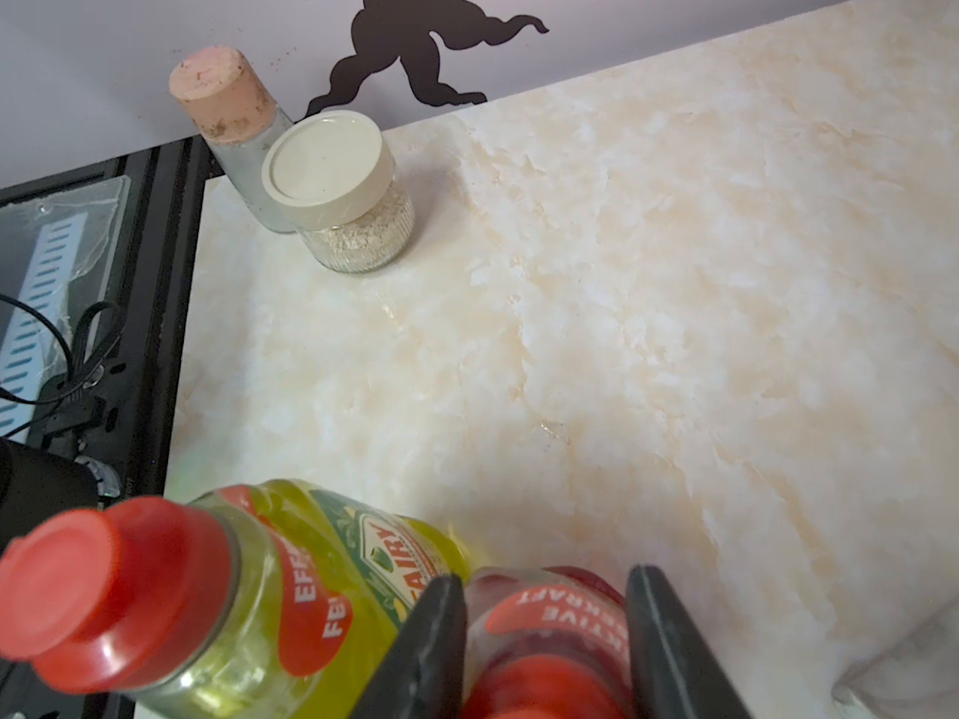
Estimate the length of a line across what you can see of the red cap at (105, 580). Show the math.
Actual size: about 2.9 cm
Edges: (92, 510), (127, 689)
Size in the image = sqrt((127 - 92)^2 + (689 - 510)^2) = 182 px
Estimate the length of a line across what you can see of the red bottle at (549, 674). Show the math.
Actual size: about 2.6 cm
Edges: (465, 674), (629, 674)
Size in the image = 629 - 465 = 164 px
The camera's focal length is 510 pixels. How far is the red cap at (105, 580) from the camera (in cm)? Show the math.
Depth = focal length * actual size / size in the image = 510 * 2.9 / 182 = 8.1 cm
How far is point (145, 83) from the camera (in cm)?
42.2
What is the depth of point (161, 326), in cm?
35.9
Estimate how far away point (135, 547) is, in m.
0.086
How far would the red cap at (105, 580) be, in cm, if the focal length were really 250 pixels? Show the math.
Depth = focal length * actual size / size in the image = 250 * 2.9 / 182 = 4.0 cm
